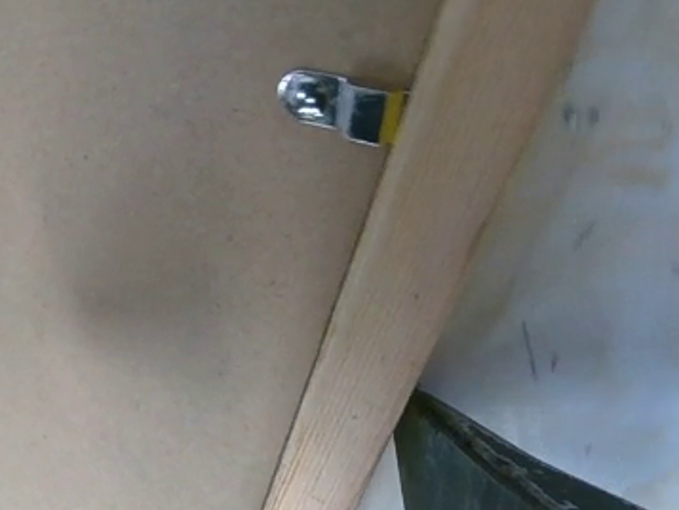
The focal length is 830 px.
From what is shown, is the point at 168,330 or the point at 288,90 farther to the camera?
the point at 168,330

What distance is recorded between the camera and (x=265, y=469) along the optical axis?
167 millimetres

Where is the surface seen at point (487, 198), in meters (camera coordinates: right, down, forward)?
(0.020, -0.008, 0.121)

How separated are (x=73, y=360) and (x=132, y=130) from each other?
5.9 centimetres

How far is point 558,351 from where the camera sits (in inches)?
5.36

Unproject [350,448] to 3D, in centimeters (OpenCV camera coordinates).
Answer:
(0.2, 3.5, 15.1)

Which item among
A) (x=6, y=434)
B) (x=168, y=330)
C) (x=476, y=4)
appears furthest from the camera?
(x=6, y=434)

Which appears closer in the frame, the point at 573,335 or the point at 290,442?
the point at 573,335

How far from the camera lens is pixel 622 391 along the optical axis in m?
0.136

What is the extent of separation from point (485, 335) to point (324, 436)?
3.6cm

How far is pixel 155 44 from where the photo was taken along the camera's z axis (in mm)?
128

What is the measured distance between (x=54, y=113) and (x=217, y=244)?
37 millimetres

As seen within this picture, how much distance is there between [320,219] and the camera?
0.442 feet

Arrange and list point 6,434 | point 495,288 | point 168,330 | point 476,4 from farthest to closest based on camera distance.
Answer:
1. point 6,434
2. point 168,330
3. point 495,288
4. point 476,4

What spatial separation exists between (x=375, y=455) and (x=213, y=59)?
0.075m

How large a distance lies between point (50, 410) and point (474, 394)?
97 mm

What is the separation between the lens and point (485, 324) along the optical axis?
0.138m

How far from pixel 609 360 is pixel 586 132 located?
37mm

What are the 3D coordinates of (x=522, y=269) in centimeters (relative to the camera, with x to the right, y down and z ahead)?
(2.7, 0.2, 13.1)

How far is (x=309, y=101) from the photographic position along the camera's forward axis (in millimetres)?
125

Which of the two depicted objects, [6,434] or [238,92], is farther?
[6,434]

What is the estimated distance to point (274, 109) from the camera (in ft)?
0.418

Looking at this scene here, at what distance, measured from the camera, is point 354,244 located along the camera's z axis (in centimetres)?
13.5
